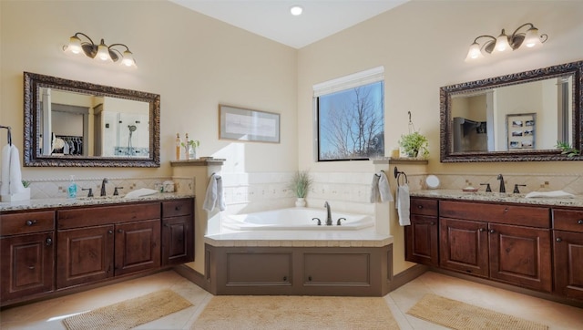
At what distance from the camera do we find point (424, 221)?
3004 mm

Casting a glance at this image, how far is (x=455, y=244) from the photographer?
2793mm

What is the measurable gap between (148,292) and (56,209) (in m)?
1.14

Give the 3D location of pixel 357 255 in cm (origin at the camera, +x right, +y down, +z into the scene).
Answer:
(61, 84, 277)

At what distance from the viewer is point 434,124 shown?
351 cm

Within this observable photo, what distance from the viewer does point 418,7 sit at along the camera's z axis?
3.63 meters

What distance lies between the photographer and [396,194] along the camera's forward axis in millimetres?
2982

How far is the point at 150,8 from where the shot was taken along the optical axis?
137 inches

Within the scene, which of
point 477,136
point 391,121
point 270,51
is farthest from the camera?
point 270,51

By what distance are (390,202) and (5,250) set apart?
3.18 m

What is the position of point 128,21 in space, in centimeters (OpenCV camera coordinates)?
(-182, -160, 333)

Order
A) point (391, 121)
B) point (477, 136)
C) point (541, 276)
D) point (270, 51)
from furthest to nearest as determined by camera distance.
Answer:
point (270, 51)
point (391, 121)
point (477, 136)
point (541, 276)

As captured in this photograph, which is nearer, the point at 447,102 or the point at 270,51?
the point at 447,102

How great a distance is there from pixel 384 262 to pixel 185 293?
193cm

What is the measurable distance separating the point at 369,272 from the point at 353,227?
49cm

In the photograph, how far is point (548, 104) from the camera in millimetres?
2793

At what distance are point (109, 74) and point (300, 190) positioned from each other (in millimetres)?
2884

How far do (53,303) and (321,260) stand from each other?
8.03ft

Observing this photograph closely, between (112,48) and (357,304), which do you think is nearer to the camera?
(357,304)

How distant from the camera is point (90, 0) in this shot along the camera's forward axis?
10.2 ft

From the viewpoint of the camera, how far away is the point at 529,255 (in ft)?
7.82

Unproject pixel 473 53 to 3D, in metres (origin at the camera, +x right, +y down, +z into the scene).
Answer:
(1.90, -1.17, 3.12)

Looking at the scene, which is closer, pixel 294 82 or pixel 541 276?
pixel 541 276
